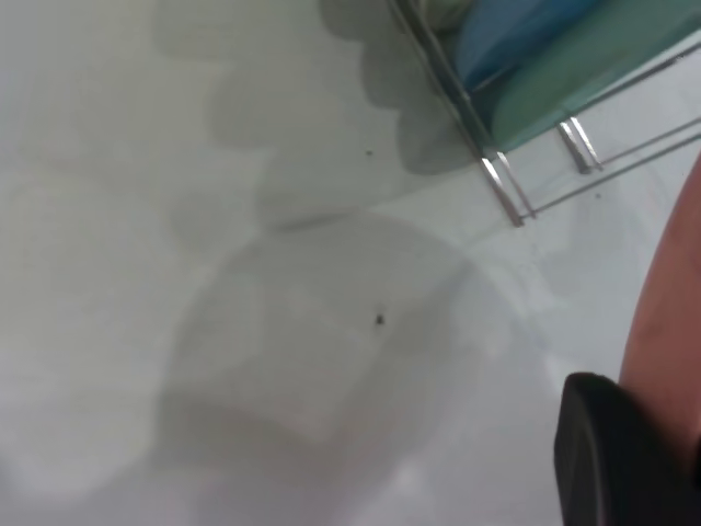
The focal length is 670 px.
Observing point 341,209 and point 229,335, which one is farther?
point 341,209

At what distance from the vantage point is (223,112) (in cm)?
27.2

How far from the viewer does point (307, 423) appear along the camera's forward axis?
25.6cm

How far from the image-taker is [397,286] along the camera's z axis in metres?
0.30

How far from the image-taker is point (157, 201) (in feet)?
0.80

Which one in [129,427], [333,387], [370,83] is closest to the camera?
[129,427]

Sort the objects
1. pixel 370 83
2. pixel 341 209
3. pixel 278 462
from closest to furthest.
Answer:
1. pixel 278 462
2. pixel 341 209
3. pixel 370 83

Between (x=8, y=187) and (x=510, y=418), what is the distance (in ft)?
0.78

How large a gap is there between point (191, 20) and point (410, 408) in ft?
0.61

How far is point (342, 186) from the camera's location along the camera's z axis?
0.985 ft

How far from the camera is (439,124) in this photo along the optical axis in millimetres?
356

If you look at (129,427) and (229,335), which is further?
(229,335)

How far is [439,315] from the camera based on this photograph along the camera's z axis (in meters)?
0.32

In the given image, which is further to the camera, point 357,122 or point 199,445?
point 357,122

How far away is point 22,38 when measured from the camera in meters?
0.23

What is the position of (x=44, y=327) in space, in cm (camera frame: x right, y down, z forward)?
(-9.6, 1.7, 20.8)

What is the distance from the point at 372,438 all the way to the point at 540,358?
0.403ft

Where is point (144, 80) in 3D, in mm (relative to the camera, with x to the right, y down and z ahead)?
(-80, -71, 253)

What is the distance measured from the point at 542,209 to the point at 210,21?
215 mm

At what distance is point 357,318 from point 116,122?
0.12m

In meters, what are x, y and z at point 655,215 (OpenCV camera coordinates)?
(0.210, -0.039, 0.478)

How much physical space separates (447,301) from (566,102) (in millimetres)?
106

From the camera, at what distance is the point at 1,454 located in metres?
0.19
